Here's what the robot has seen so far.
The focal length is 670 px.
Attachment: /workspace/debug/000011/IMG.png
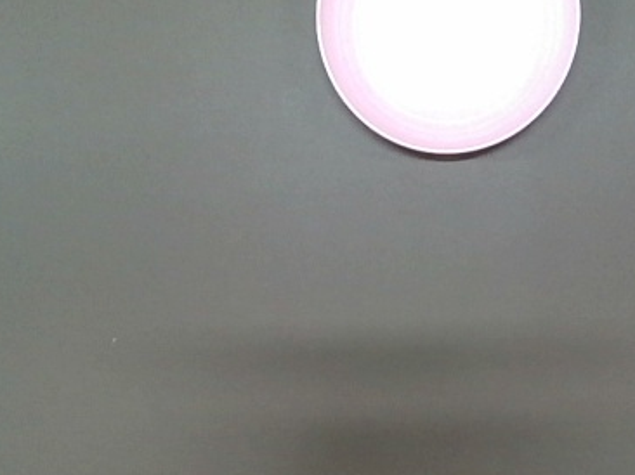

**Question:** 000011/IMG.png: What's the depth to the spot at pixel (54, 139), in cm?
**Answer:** 59

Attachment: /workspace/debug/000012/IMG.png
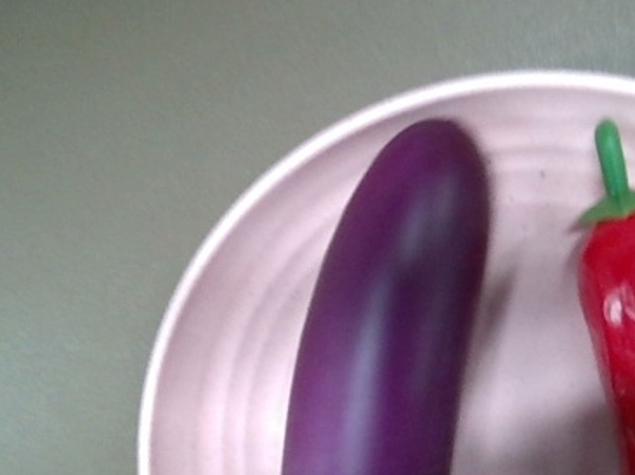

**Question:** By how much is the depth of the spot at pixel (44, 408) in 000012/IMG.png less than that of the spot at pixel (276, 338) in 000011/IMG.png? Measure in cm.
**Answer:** 35

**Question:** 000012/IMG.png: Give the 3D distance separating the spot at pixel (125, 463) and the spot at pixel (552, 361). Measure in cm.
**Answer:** 13

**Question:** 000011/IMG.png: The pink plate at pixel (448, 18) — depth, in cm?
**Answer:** 53

